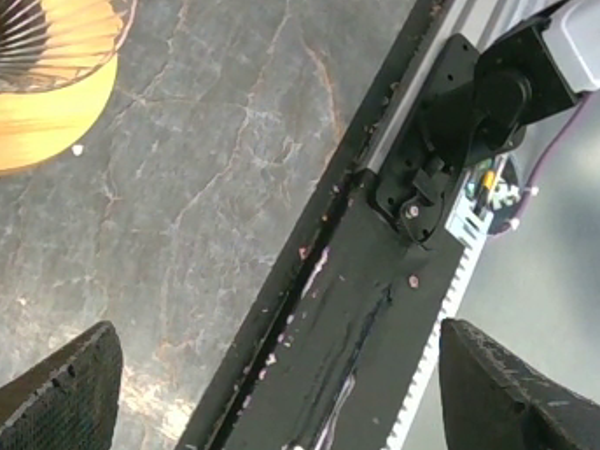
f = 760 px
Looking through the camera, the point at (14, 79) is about 11.7 inches away.
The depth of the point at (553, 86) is 20.1 inches.
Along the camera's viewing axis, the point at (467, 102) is 22.5 inches out.
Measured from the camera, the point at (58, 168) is 17.7 inches away.
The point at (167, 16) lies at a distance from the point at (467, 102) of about 9.0 inches.
